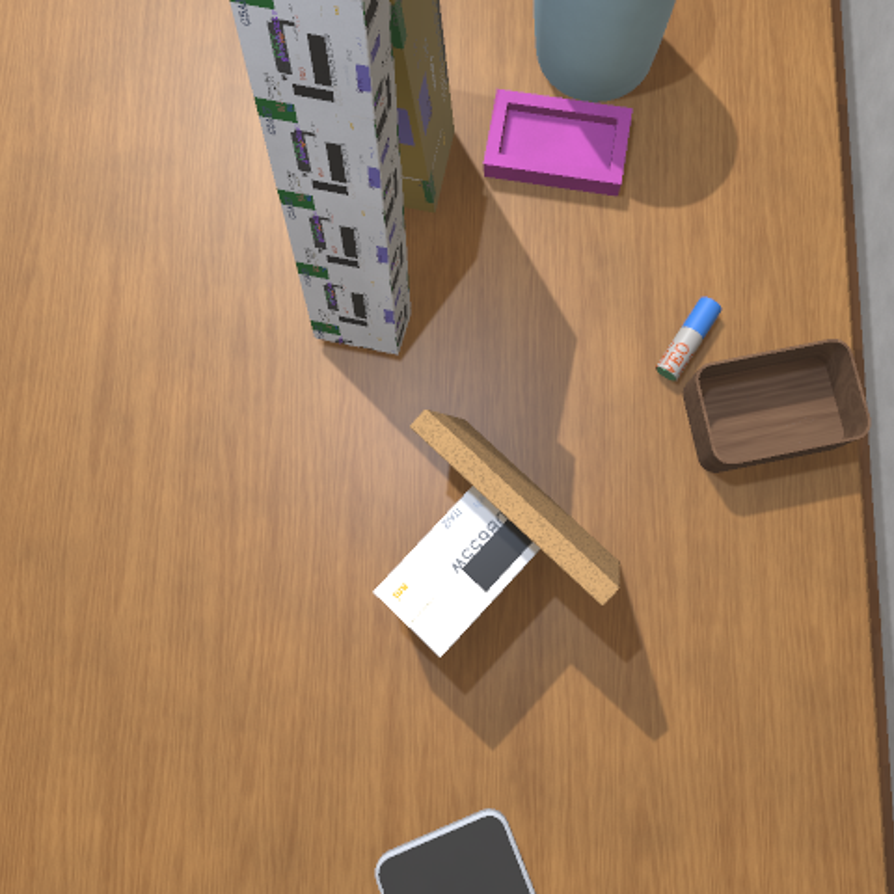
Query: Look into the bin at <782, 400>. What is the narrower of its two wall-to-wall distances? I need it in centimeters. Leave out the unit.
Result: 5
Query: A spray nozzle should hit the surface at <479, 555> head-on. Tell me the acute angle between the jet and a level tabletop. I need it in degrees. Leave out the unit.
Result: 90
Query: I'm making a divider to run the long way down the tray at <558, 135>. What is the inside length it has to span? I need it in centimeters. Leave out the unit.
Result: 7
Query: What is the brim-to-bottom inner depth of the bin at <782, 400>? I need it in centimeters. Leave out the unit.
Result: 3
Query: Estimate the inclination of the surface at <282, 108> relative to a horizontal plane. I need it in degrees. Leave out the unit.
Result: 72
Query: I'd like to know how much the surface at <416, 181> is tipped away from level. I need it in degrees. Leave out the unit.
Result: 90
